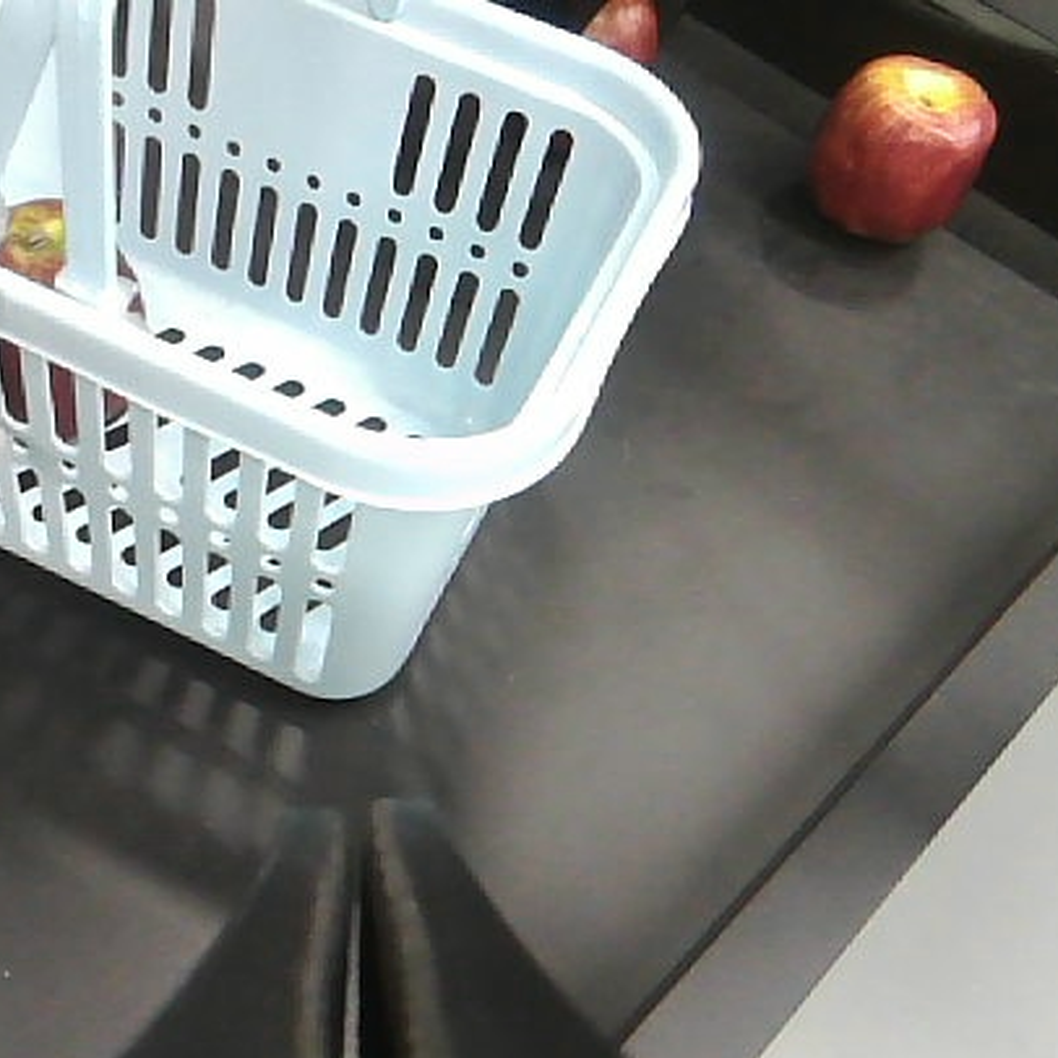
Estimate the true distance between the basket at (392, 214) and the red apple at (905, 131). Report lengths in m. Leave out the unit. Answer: 0.262
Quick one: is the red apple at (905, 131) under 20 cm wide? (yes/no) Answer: yes
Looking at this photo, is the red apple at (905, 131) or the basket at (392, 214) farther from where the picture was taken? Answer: red apple
